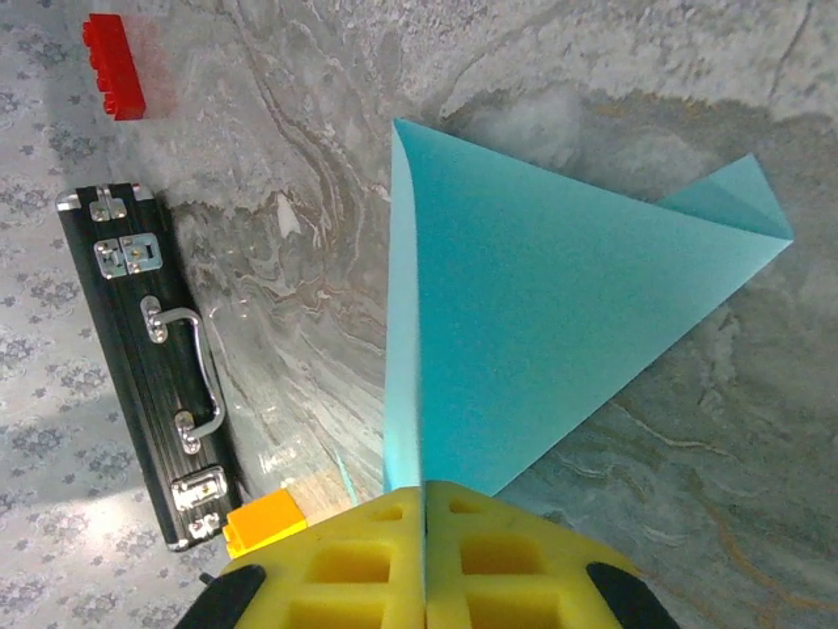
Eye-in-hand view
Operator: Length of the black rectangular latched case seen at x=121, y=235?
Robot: 28.9 cm
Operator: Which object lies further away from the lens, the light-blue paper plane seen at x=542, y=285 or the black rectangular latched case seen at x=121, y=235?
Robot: the black rectangular latched case
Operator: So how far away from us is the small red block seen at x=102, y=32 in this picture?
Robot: 35.3 cm
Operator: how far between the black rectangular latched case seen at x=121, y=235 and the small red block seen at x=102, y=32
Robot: 14.0 cm
